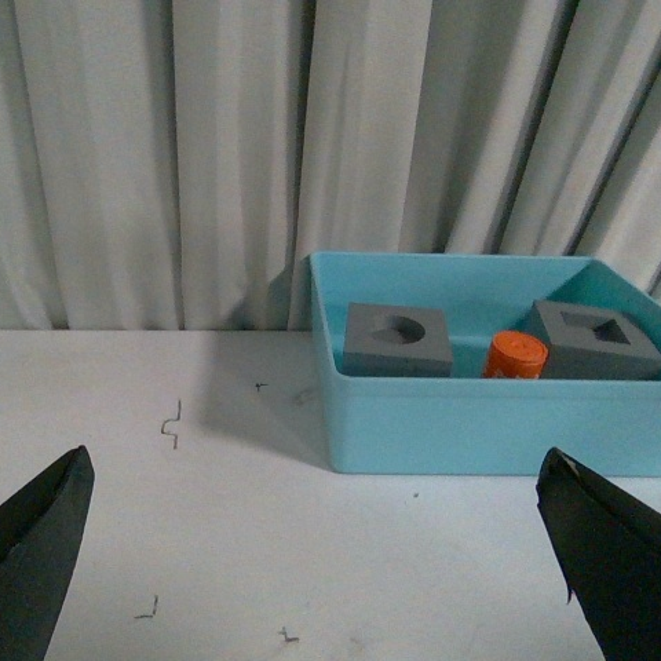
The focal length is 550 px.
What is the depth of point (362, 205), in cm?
55.9
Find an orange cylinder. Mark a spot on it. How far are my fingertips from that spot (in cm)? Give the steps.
Where the fingertips would meet: at (302, 454), depth ≈ 10.2 cm
Orange cylinder: at (518, 355), depth ≈ 44.6 cm
Ahead = object depth − fingertip depth = 44.6 − 10.2 = 34.4 cm
Right of the fingertips ≈ 20.6 cm
Down from the fingertips ≈ -0.7 cm
Total distance = √(ahead² + right² + down²) = √(34.4² + 20.6² + (-0.7)²) = 40.1 cm
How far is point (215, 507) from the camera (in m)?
0.42
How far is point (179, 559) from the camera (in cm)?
38.4
